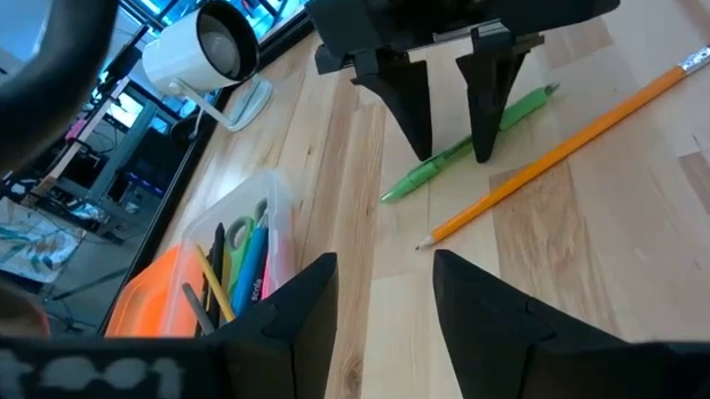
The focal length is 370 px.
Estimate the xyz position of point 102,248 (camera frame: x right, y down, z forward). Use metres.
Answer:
(-2.456, 0.477, 3.554)

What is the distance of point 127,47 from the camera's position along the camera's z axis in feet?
11.779

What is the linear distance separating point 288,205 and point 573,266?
0.256 meters

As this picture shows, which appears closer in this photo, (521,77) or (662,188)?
(662,188)

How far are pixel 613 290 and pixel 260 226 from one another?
0.873ft

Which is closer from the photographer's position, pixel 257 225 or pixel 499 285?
pixel 499 285

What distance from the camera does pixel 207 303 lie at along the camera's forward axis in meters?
0.328

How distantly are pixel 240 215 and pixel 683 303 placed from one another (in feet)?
1.144

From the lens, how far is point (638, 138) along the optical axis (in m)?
0.193

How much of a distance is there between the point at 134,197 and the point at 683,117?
11.974 feet

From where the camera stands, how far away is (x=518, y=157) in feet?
0.769

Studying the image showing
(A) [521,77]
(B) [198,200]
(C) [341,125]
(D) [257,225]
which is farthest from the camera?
(B) [198,200]

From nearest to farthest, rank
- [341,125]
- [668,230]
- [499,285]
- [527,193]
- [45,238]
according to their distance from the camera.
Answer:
[499,285] < [668,230] < [527,193] < [341,125] < [45,238]

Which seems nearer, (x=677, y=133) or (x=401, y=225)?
(x=677, y=133)

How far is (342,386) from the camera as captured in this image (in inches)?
8.77

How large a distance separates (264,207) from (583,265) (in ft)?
0.915

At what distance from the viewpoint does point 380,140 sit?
34.0cm

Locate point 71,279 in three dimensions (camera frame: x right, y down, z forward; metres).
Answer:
(-2.753, 0.776, 3.539)

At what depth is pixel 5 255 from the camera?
3304 millimetres

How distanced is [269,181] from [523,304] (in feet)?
1.034

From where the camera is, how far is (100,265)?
3.361 metres

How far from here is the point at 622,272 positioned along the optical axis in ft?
0.541

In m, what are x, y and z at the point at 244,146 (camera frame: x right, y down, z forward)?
(-0.164, -0.078, 0.547)
